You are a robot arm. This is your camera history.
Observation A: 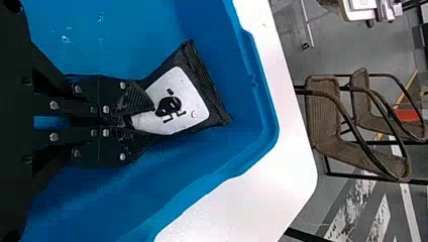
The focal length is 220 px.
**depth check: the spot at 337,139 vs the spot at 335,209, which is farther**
the spot at 335,209

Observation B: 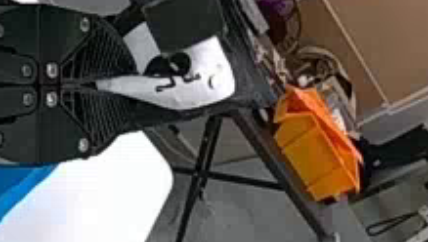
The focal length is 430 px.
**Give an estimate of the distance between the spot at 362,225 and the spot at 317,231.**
about 3.59 m

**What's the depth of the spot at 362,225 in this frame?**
about 4.63 m

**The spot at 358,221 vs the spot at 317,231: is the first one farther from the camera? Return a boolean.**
true

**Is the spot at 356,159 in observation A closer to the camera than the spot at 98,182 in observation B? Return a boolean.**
false

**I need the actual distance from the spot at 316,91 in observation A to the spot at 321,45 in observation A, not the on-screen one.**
about 1.33 m

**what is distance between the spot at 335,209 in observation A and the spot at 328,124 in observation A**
about 1.27 m

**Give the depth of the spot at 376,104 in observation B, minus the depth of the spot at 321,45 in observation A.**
1.44 m

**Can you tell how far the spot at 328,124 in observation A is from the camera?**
about 1.14 m

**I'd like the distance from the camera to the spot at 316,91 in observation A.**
about 1.03 m

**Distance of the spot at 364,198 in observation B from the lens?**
about 4.77 m

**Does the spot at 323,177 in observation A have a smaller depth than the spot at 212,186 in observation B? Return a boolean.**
true

